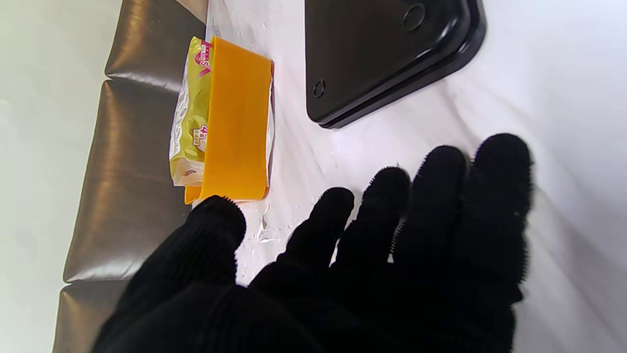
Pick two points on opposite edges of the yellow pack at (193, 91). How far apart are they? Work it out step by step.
True span ≈ 15.0 cm
Opposite edges: (183, 186), (199, 39)
Span in the image = √((199 - 183)² + (186 - 39)²) = 148 px
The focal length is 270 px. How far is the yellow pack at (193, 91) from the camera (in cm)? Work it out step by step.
Distance = focal length · true span / span in the image = 270 · 15.0 / 148 = 27.4 cm
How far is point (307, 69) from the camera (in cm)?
19.3
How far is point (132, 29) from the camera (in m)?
0.568
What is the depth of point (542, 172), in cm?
9.2
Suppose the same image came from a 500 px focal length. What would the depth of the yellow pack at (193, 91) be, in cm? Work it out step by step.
Distance = focal length · true span / span in the image = 500 · 15.0 / 148 = 50.7 cm
